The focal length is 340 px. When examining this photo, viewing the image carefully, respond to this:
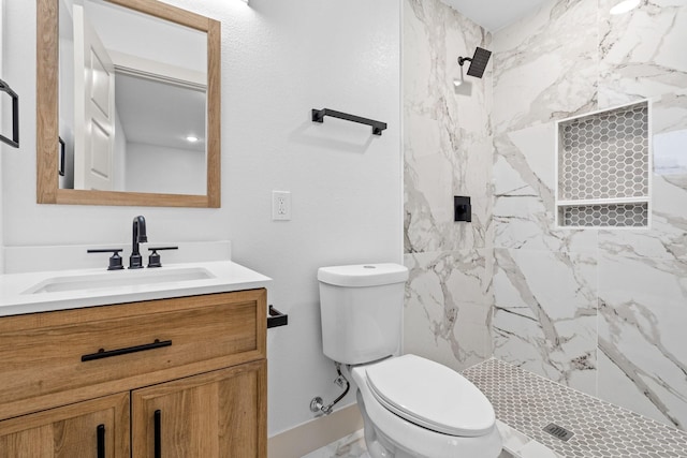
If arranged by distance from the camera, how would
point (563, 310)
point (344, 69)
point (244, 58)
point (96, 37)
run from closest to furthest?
point (96, 37), point (244, 58), point (344, 69), point (563, 310)

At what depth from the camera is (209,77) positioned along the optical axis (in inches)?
49.4

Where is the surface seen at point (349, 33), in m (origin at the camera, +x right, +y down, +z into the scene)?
(0.03, -0.93, 1.60)

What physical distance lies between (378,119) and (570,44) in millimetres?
1193

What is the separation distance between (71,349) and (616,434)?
207 cm

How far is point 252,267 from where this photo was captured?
1360 millimetres

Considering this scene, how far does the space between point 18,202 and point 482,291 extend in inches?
89.5

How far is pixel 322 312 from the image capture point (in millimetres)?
1444

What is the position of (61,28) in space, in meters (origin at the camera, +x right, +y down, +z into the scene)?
(-0.88, -0.63, 1.05)

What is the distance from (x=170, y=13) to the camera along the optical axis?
3.94 feet

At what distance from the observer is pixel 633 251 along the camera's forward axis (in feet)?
5.37

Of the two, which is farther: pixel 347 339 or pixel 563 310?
pixel 563 310

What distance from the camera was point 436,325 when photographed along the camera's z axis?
6.38 feet

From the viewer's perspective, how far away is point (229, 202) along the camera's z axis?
1308 millimetres

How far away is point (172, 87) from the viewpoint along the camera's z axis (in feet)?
4.06

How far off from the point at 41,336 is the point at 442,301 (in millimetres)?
1777

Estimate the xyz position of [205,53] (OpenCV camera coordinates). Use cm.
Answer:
(-52, -66, 125)

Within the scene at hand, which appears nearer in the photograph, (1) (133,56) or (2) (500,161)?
(1) (133,56)

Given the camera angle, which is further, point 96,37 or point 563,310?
point 563,310

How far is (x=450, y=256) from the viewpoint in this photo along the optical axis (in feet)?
6.60

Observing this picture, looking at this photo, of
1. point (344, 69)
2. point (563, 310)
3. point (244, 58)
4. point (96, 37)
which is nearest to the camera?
point (96, 37)

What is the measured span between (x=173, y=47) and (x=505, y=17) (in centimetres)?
197

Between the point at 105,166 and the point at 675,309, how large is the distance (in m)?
2.40
